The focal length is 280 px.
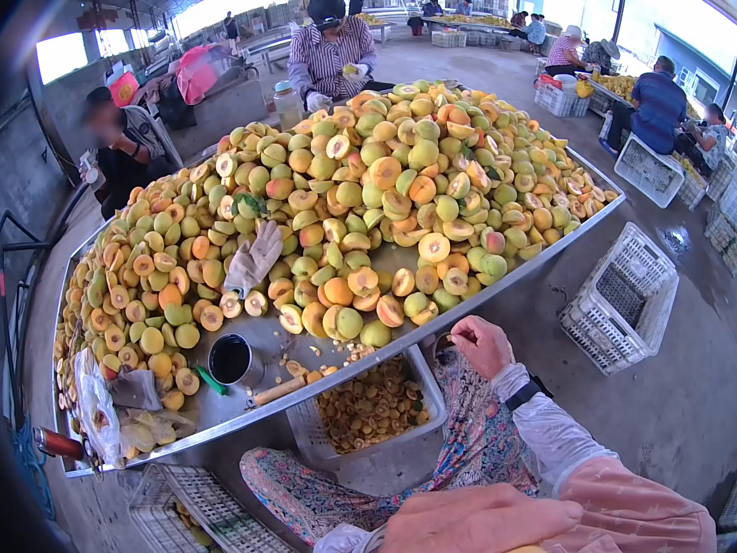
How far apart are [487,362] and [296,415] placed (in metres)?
0.466

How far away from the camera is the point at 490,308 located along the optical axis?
3.117ft

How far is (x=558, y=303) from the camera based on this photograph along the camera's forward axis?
906 millimetres

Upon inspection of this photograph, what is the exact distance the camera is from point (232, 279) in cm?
59.1

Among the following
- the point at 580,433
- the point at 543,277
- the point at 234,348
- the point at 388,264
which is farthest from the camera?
the point at 543,277

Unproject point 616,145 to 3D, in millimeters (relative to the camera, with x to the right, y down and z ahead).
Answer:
(1856, -1012, 1356)

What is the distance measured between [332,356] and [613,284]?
47.62 inches

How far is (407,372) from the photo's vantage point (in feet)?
2.655

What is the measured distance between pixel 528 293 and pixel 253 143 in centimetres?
105.6

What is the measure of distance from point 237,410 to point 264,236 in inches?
15.06

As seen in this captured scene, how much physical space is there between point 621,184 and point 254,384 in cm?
216.2

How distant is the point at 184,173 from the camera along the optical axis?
0.748m

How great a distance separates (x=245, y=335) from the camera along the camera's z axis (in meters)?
0.580

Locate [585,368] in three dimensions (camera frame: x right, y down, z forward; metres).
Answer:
(0.777, 0.344, 0.763)

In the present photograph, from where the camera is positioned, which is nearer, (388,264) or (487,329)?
(487,329)

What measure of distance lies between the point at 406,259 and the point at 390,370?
0.345 metres

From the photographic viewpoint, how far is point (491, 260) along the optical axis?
0.532m

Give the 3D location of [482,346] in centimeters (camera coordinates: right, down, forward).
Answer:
(17.3, 10.9, 40.2)

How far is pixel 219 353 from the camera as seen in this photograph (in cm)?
50.0

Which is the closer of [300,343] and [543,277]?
[300,343]

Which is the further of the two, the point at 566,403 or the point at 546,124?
the point at 546,124

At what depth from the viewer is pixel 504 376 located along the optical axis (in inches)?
14.68

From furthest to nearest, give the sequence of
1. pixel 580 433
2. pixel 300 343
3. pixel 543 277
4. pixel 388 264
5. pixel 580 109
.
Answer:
pixel 580 109
pixel 543 277
pixel 388 264
pixel 300 343
pixel 580 433
